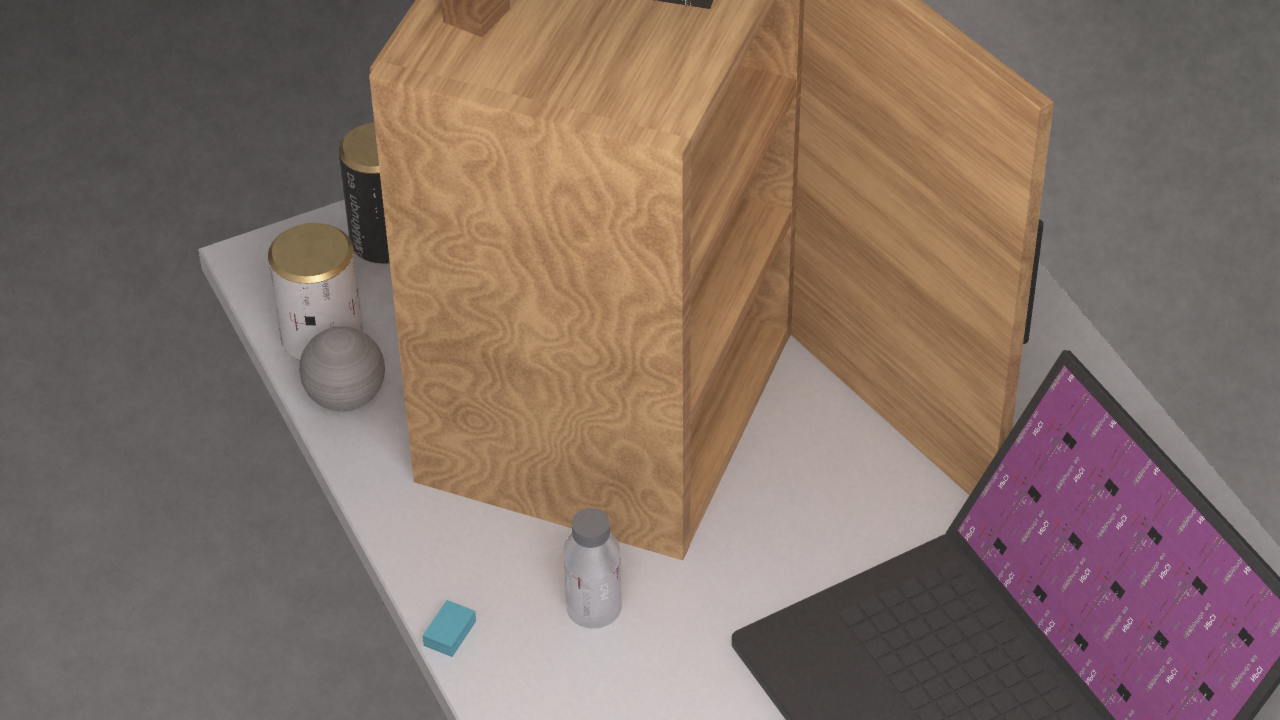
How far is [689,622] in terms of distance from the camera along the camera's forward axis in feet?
7.48

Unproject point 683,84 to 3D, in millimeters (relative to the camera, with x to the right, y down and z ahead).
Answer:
(32, -201, 2041)

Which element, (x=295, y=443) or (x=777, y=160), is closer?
(x=777, y=160)

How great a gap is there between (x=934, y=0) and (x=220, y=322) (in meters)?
1.09

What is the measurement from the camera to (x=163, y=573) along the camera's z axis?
314.3cm

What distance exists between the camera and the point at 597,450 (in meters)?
2.26

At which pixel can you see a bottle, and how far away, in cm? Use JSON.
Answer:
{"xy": [592, 571], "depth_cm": 222.4}

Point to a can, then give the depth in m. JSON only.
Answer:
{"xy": [313, 283], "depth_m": 2.403}

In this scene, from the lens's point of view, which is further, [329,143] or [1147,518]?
[329,143]

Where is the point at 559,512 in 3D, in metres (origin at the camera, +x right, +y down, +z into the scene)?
(-0.067, 0.128, 2.341)

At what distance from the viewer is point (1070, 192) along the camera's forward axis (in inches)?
139.63

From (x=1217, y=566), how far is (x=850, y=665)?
12.07 inches

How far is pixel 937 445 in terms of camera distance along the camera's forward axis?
2370mm

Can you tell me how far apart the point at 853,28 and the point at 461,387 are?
1.408 feet

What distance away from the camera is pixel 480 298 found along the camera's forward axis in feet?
7.16

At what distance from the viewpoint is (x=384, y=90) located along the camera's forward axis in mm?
2057

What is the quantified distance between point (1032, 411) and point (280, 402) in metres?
0.67

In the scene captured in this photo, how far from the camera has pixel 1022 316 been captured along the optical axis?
2.19 meters
